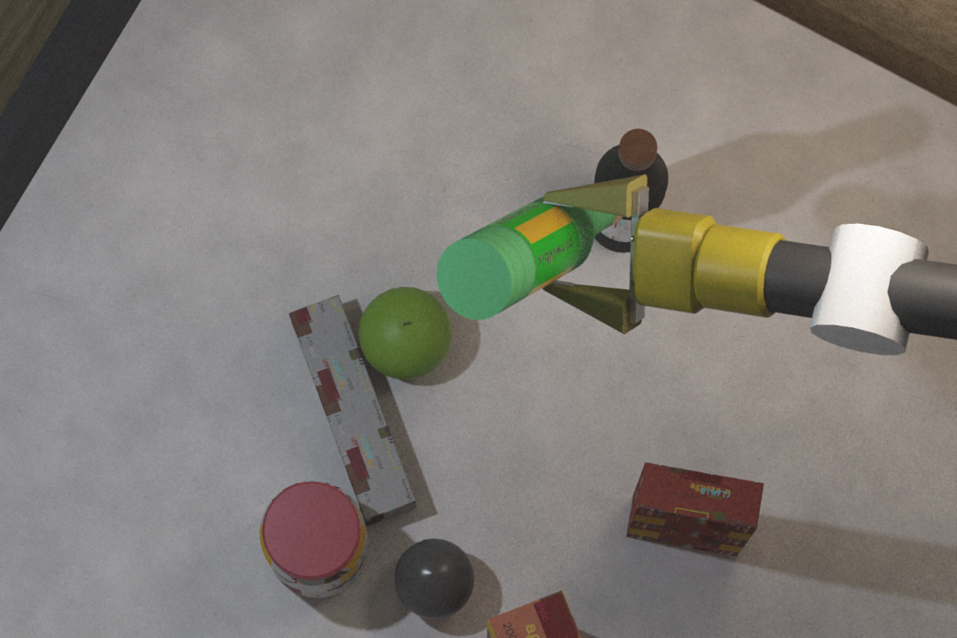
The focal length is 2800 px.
> How far into the scene is the point at (113, 376), counting from the camera?
2.39 m
> how far the box at (353, 410) from the bottle at (517, 256)
0.39 m
> the point at (737, 555) vs the bottle at (517, 256), which is further away
the point at (737, 555)
> What's the distance between the point at (540, 299) and the ball at (434, 578)?
0.27 m
> I want to know how far the ball at (434, 578) is from the camera.
2.29 m
> Depth reading at the box at (353, 410)?
2.34 m
